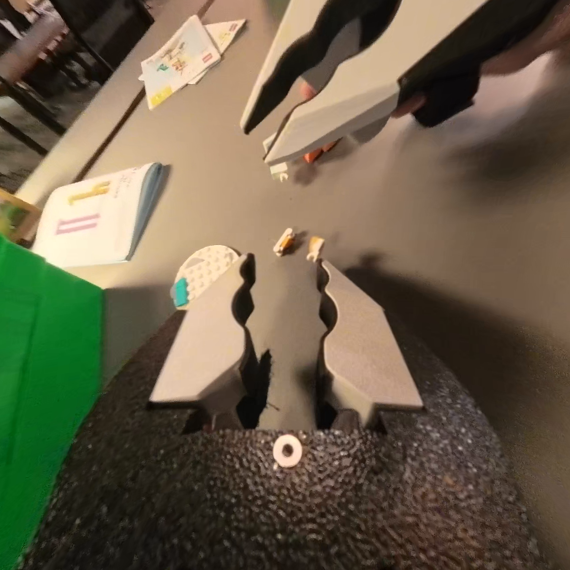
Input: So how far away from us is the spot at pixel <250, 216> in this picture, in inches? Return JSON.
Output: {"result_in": 8.1}
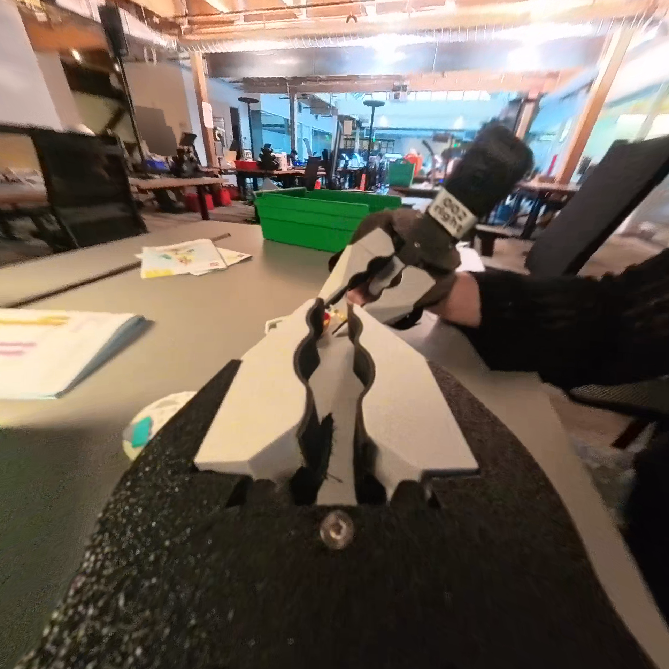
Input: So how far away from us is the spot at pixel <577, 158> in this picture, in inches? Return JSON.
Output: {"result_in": 179.8}
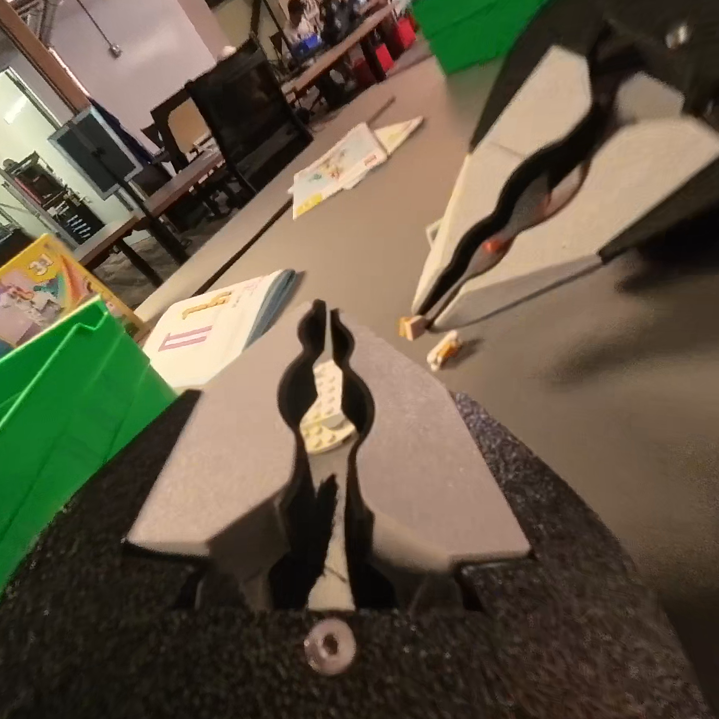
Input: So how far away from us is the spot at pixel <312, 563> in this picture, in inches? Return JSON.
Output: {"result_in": 6.8}
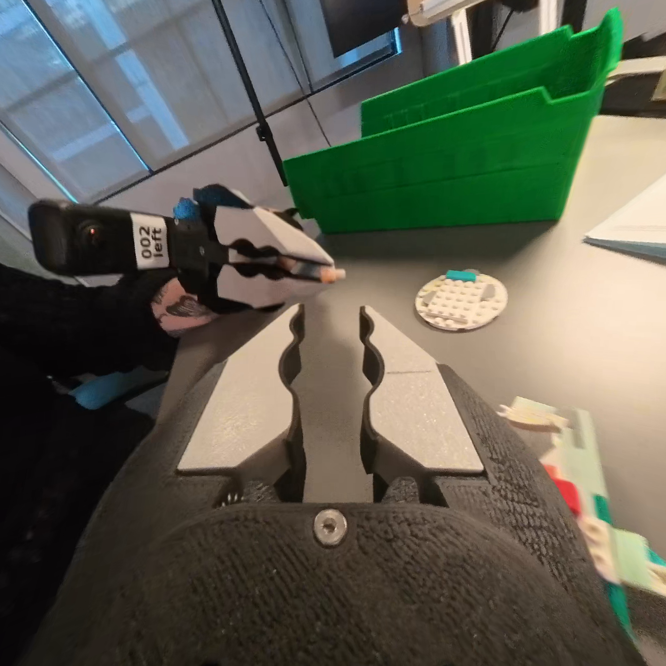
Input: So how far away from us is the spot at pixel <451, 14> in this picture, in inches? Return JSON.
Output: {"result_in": 16.5}
